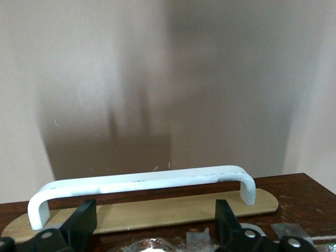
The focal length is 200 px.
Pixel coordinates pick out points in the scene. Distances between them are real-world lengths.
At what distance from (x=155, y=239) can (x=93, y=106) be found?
0.19m

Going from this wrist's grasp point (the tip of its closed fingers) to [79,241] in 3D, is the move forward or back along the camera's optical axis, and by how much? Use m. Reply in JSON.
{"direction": "back", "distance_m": 0.041}

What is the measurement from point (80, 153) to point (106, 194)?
4.80 inches

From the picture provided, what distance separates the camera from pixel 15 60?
0.24m

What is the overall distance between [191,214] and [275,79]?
0.22m

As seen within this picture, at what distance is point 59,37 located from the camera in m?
0.23

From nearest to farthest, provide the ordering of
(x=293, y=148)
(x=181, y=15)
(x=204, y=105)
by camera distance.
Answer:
(x=181, y=15), (x=204, y=105), (x=293, y=148)

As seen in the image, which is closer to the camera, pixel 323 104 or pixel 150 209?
pixel 150 209

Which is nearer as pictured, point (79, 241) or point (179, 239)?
point (79, 241)

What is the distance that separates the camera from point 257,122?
301mm

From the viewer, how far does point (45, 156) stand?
284 millimetres

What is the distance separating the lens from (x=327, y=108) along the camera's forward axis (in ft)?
1.00

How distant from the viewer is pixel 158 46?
25.0cm

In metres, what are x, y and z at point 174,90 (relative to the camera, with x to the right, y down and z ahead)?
(0.006, -0.050, 0.272)

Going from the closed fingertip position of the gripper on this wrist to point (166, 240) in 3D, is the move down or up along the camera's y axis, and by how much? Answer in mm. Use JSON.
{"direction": "down", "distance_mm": 18}

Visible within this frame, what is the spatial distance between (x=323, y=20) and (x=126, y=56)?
257mm

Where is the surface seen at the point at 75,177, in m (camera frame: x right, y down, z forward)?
(-0.140, 0.074, 0.301)

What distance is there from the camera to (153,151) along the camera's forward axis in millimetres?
299

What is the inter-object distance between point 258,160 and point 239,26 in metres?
0.20

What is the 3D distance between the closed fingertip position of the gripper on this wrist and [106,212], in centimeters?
4.2

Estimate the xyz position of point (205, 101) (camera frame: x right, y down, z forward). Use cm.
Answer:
(5.0, -3.7, 28.2)

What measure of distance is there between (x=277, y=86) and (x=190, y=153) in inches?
6.12

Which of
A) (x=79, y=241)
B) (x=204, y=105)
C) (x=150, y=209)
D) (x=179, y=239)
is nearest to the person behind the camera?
(x=79, y=241)

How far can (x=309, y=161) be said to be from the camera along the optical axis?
0.34 meters

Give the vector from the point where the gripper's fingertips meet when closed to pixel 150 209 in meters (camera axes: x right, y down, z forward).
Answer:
(-0.006, 0.005, 0.004)

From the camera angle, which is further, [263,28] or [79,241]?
[263,28]

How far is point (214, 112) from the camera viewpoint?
11.37 inches
